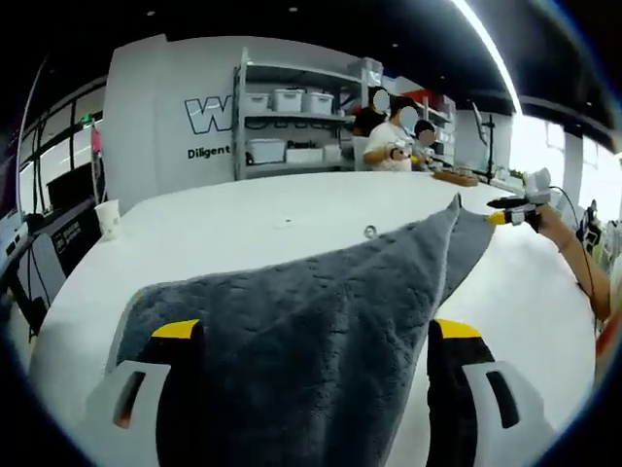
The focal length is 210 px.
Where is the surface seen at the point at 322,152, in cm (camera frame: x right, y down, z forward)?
(8.9, -104.3, 251.4)

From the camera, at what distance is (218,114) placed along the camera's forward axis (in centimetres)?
197.6

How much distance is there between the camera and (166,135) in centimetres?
171.5

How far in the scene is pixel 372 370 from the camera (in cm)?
11.4

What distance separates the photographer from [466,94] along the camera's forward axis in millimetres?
3365

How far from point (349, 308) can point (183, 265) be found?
23.2 cm

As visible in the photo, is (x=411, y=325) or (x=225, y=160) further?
(x=225, y=160)

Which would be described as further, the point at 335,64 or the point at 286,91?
the point at 335,64

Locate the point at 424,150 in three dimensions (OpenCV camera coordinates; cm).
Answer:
(97.3, -74.1, 155.1)

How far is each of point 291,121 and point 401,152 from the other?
5.775ft

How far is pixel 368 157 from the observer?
1.491 meters

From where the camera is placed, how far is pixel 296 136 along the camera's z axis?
259.8 centimetres

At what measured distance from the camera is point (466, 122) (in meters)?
4.019

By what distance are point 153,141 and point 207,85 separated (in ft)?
3.035

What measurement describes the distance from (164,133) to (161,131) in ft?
0.159

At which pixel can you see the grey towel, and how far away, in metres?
[321, 321], 0.147 metres

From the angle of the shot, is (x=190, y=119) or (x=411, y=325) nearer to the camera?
(x=411, y=325)

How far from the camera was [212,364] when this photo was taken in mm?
110
